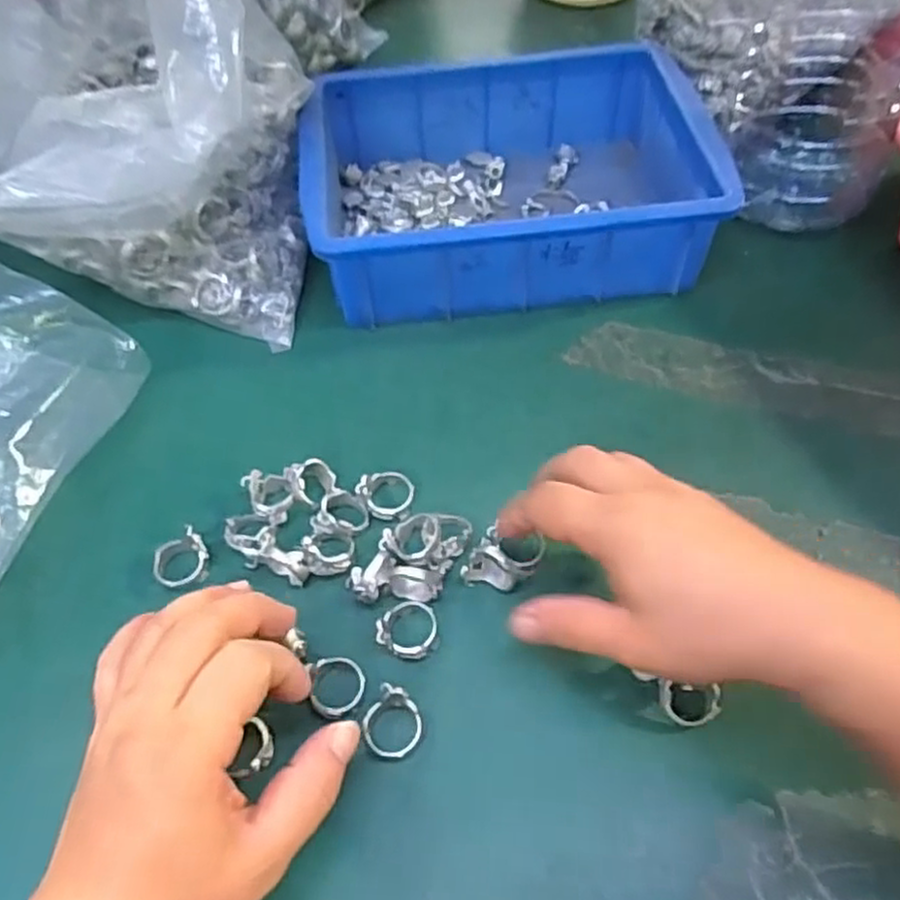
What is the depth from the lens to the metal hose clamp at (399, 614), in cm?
33.4
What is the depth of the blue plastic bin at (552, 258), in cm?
46.8
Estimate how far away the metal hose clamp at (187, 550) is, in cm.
35.6
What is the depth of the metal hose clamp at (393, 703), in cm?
31.0
